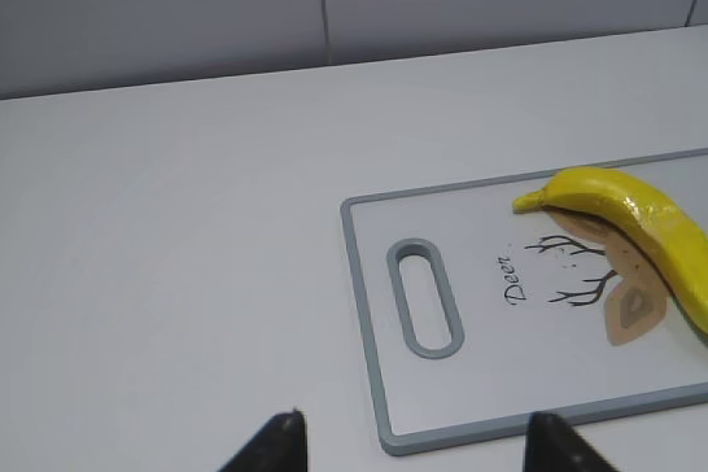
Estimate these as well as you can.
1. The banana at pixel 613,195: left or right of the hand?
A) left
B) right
B
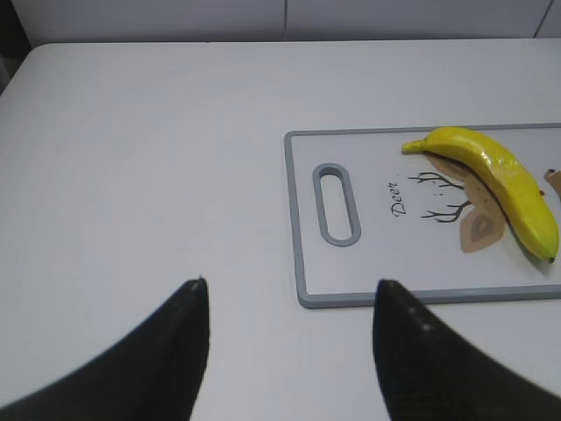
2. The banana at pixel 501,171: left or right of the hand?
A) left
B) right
B
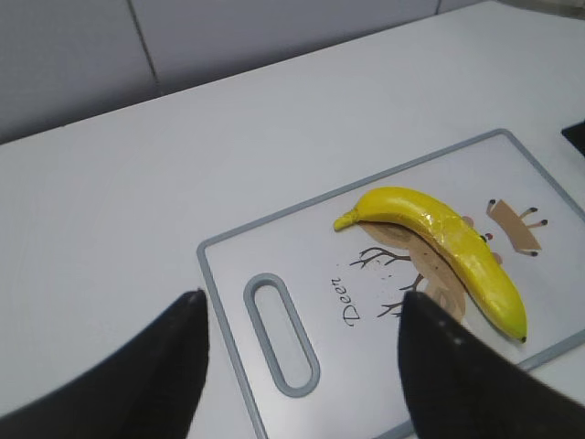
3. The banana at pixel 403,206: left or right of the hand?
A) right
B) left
A
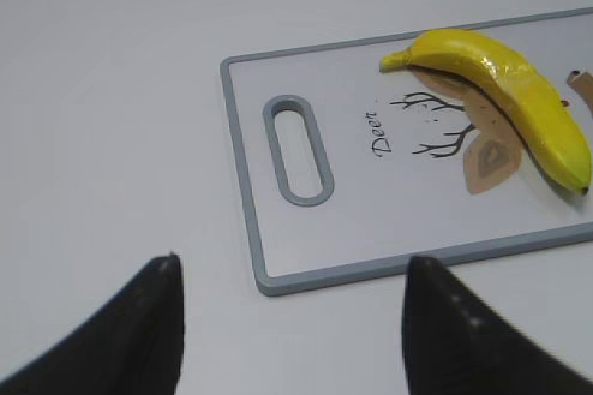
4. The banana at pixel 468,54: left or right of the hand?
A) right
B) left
A
